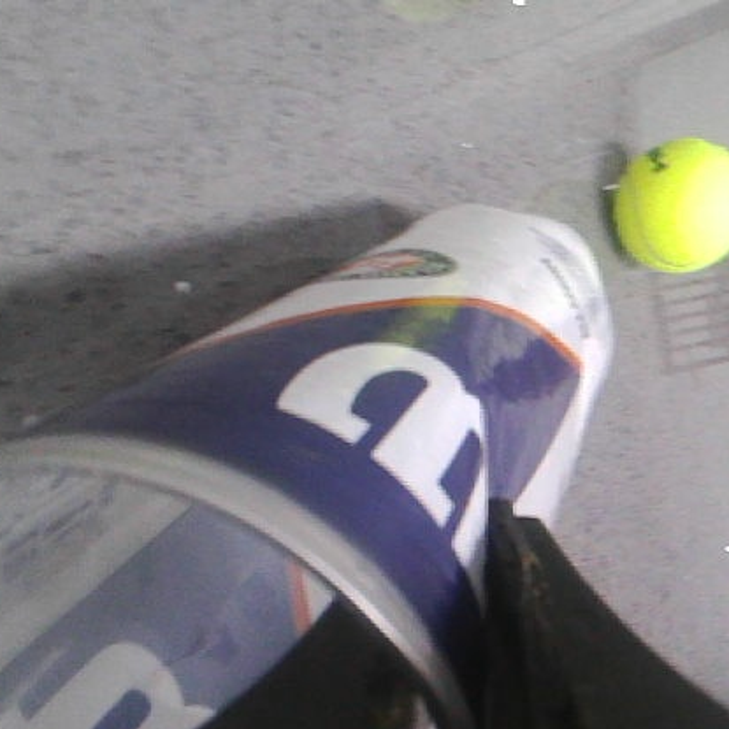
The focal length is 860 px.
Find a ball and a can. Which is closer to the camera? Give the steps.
Ball: at (684, 197), depth ≈ 40.8 cm
Can: at (109, 571), depth ≈ 14.4 cm
Compare the depths: 14.4 < 40.8
Answer: can
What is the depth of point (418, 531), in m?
0.10
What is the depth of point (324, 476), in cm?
9.4
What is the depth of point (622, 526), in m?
0.38
